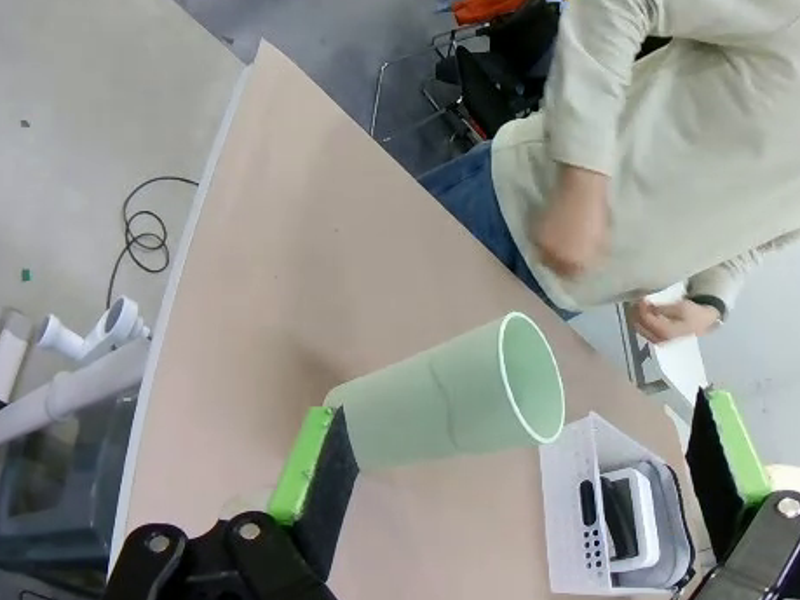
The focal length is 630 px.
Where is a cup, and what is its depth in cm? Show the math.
Pixel: (447, 395)
Edges: (427, 349), (471, 453)
Span in the image = √((471 - 427)² + (453 - 349)²) = 113 px
Physical span ≈ 7.5 cm
Depth = focal length · physical span / span in the image = 630 · 7.5 / 113 = 41.8 cm
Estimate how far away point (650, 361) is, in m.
1.498
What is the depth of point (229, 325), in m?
0.399
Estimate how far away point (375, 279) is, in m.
0.565
